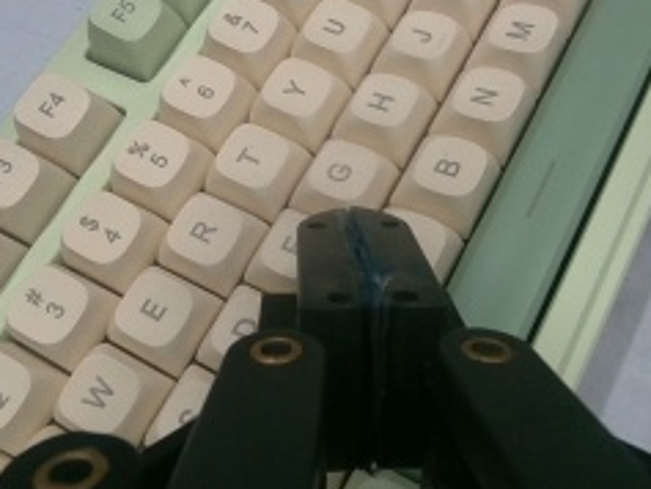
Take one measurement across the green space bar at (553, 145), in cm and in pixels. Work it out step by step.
Physical size: about 1.7 cm
Edge pixels: (525, 133), (603, 168)
Apparent size = sqrt((603 - 525)^2 + (168 - 133)^2) = 85 px
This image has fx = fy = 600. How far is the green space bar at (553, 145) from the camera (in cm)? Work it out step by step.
Depth = focal length * physical size / apparent size = 600 * 1.7 / 85 = 12.0 cm
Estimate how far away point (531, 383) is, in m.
0.071
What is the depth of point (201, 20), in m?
0.144
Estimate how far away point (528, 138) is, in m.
0.123
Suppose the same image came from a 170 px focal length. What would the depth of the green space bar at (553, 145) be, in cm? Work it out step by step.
Depth = focal length * physical size / apparent size = 170 * 1.7 / 85 = 3.4 cm
